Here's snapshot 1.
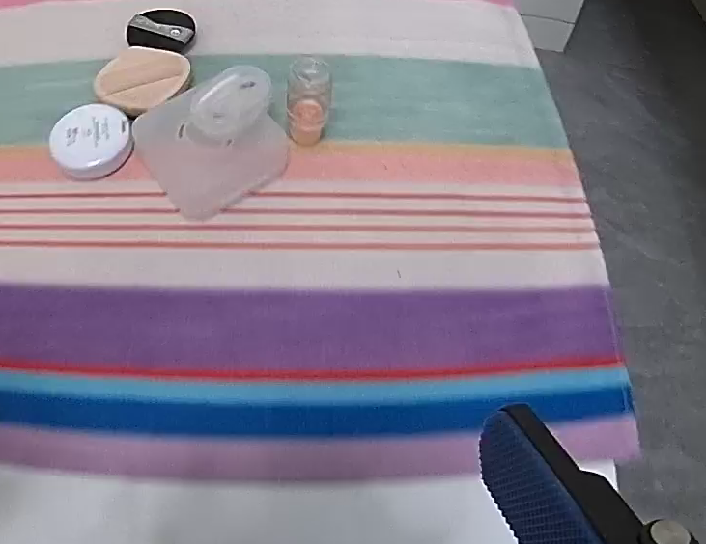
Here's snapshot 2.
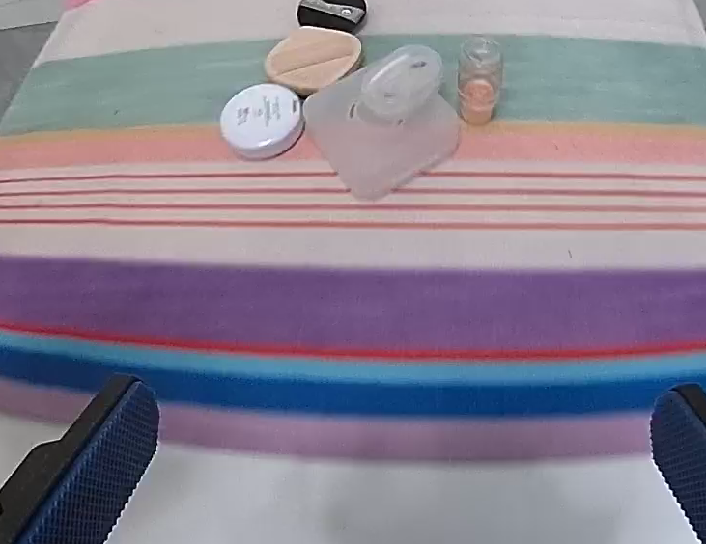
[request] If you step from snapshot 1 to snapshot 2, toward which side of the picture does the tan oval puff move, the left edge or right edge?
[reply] right edge
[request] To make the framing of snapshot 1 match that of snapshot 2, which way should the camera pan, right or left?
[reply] left
